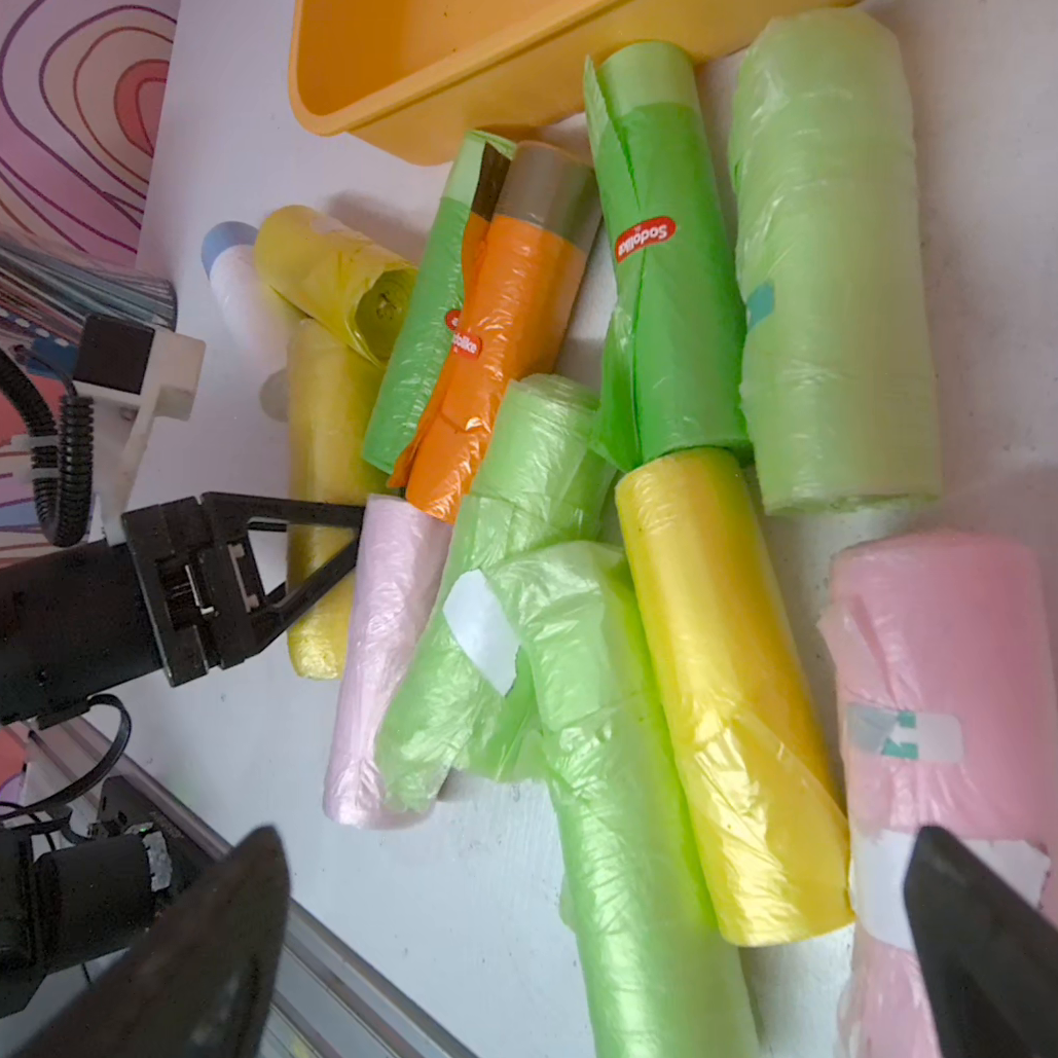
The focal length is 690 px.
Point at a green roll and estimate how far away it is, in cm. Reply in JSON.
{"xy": [672, 355], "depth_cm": 22.8}
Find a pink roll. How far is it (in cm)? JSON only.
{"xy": [933, 624], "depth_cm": 16.9}
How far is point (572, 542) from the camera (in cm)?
24.6
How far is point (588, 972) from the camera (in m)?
0.213
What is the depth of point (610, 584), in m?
0.237
